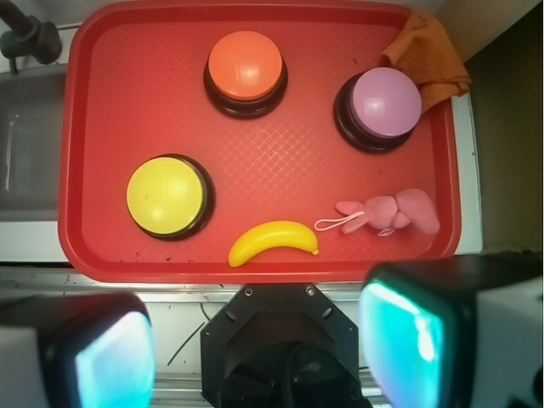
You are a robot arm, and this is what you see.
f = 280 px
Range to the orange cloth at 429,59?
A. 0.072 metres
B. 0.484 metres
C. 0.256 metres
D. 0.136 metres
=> C.
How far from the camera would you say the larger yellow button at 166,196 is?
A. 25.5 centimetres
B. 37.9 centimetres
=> A.
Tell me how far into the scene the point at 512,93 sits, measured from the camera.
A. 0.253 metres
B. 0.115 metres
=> A.
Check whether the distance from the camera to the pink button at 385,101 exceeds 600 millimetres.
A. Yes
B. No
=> B.
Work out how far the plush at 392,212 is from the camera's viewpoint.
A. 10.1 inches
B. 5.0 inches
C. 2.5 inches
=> A.
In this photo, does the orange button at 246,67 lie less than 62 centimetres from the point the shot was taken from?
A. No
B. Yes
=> B.
